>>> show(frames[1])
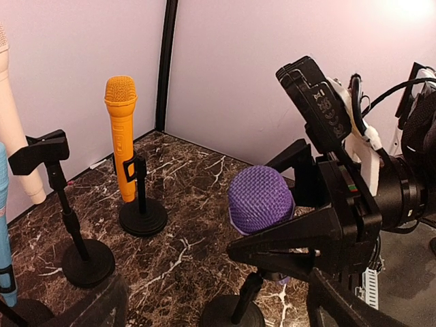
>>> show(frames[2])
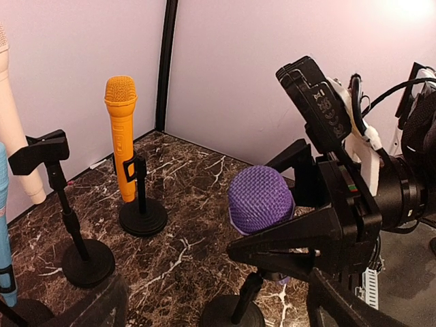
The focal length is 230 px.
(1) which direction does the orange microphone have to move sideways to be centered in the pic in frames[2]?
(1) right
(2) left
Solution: 1
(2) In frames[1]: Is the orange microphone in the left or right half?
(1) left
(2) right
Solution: 1
